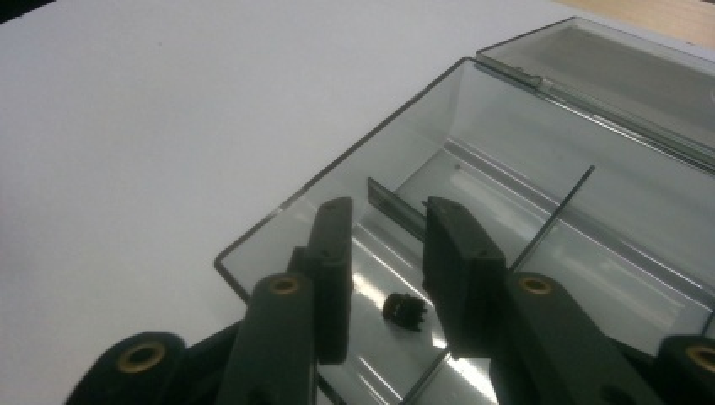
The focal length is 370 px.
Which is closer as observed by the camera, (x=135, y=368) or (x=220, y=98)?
(x=135, y=368)

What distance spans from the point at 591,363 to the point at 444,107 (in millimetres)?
120

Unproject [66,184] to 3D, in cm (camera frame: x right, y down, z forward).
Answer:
(-15.1, -1.0, 18.9)

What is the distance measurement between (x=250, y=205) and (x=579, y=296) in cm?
14.1

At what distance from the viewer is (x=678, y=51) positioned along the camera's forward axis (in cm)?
20.3

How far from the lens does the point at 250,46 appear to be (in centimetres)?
24.1

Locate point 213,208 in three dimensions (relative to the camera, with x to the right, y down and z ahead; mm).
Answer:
(-67, 2, 172)

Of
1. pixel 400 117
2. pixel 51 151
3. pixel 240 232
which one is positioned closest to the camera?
pixel 400 117

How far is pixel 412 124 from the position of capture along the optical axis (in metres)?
0.142

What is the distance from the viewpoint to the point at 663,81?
19.3cm

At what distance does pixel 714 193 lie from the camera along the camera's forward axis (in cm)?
13.7

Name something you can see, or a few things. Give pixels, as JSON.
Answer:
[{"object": "thin divider", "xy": [552, 215]}]

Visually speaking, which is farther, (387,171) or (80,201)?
(80,201)

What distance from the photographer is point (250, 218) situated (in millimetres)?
167

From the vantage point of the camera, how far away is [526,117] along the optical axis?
5.94 inches

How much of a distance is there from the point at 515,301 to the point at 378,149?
0.264ft

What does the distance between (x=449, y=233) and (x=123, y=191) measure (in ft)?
0.558

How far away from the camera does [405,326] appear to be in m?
0.131
